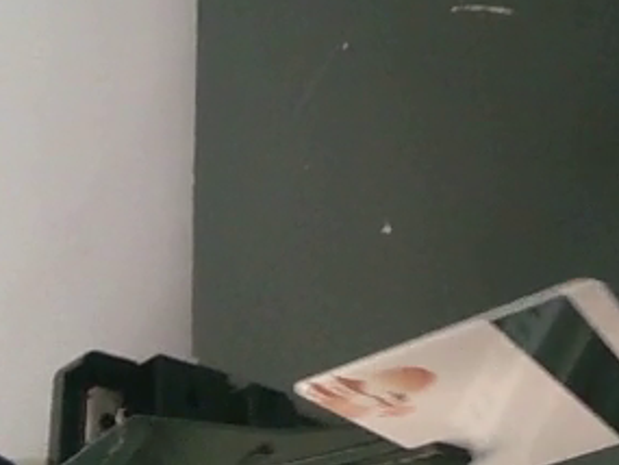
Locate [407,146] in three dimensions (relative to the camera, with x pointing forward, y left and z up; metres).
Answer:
(0.445, -0.052, 0.045)

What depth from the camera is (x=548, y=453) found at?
176 mm

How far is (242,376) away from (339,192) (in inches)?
7.01

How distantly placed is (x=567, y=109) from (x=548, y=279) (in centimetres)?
7.4

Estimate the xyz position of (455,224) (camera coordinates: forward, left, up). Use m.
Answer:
(0.414, -0.072, 0.004)

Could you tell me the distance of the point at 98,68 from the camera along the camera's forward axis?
2.259ft

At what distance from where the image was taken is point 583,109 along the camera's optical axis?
34.4cm

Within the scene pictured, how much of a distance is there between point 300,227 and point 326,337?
7.2cm

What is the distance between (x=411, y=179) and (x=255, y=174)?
0.170m

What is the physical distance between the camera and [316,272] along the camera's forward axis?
523 millimetres

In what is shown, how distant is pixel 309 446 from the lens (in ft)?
0.616

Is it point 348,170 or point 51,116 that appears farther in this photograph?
point 51,116

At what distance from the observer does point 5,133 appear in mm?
657

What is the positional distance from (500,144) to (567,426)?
240 millimetres

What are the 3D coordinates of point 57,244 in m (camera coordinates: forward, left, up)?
(0.683, 0.195, -0.008)

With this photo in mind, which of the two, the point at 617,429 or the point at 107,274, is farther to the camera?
the point at 107,274

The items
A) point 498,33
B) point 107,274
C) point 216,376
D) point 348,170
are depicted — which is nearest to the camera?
point 216,376

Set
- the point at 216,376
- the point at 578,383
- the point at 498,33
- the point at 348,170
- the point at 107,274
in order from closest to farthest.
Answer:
the point at 578,383, the point at 216,376, the point at 498,33, the point at 348,170, the point at 107,274

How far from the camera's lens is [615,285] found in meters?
0.333

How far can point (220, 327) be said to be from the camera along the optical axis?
2.091 feet

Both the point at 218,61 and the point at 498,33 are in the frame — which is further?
the point at 218,61

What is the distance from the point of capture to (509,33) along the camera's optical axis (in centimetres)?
37.8

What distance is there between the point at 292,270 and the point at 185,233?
21.0 cm
